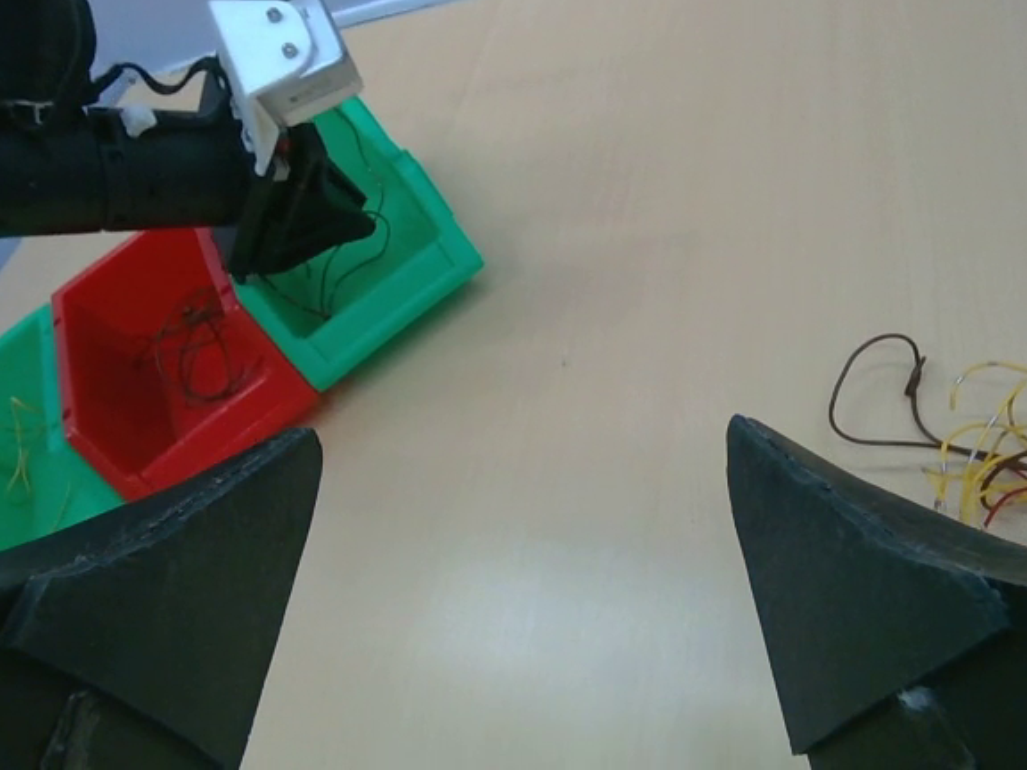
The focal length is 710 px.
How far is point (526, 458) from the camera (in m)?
0.355
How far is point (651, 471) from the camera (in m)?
0.326
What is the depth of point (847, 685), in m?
0.090
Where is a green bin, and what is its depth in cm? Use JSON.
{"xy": [32, 489], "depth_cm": 48.8}
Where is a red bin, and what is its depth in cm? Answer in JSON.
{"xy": [175, 382], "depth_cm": 49.0}
